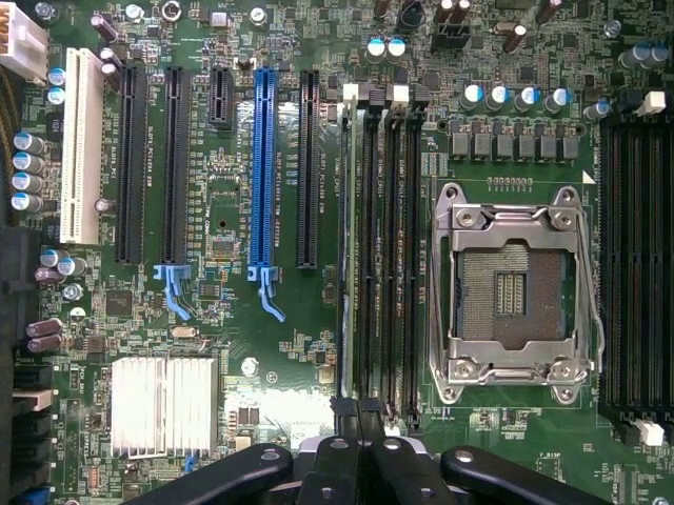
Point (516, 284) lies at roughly eight inches from the camera.
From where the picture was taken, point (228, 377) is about eight inches away.
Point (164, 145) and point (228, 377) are four inches apart.
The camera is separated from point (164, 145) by eight inches.
